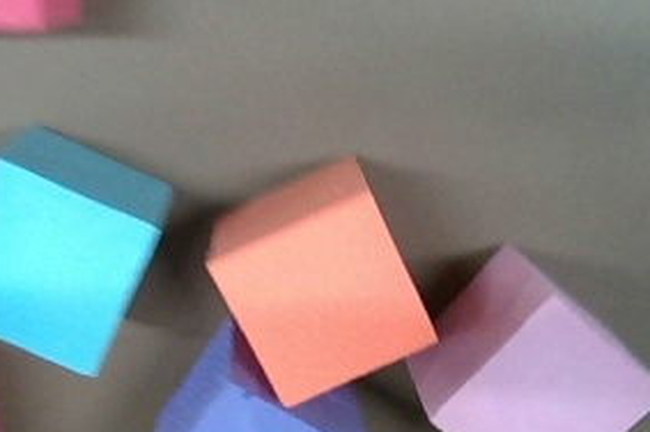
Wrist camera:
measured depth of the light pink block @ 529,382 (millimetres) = 309
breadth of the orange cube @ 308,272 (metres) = 0.059
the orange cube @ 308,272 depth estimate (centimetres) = 29.6
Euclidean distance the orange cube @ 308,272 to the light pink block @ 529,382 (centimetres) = 8.8
